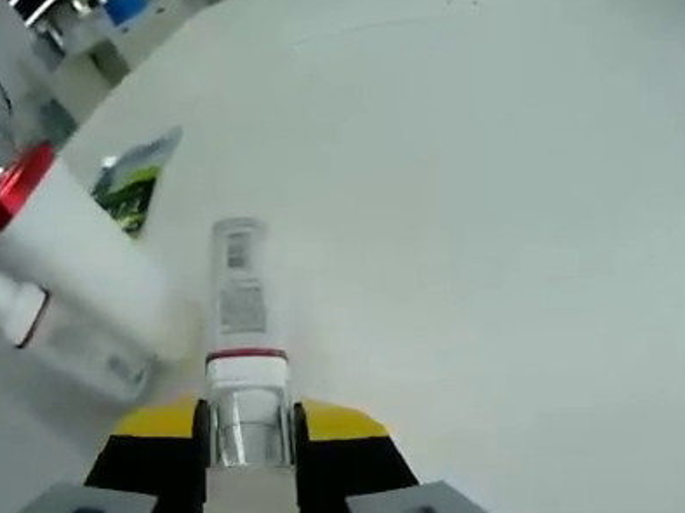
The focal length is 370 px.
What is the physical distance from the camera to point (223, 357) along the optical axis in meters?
0.12

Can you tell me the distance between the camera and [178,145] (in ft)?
1.09

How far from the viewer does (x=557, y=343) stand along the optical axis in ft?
0.44

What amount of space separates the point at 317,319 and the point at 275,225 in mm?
73

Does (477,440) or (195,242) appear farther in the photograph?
(195,242)

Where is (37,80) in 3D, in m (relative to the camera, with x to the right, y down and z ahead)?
(-3.215, -1.965, 2.655)

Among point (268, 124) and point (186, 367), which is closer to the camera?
point (186, 367)

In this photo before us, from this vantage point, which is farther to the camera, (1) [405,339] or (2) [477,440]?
(1) [405,339]

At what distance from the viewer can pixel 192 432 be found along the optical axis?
0.263 feet

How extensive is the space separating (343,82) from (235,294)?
238 millimetres

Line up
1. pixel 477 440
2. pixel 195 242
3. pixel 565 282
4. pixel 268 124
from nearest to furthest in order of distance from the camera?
pixel 477 440 < pixel 565 282 < pixel 195 242 < pixel 268 124

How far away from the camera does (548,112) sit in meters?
0.21

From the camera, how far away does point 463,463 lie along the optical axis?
0.12 metres

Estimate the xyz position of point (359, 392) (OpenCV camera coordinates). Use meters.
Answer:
(0.009, 0.057, 0.149)

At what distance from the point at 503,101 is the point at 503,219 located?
108 millimetres

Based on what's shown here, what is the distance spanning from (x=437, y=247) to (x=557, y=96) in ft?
0.53

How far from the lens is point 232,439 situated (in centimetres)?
9.7

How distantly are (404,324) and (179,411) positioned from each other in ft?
0.34

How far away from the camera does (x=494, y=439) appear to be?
0.12 m

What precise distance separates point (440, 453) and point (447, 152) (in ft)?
0.55

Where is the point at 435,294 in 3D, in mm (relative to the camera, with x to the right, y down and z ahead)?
(43, 17, 166)

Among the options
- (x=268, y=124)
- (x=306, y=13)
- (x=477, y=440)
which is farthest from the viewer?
(x=306, y=13)

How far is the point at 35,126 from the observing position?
2905mm
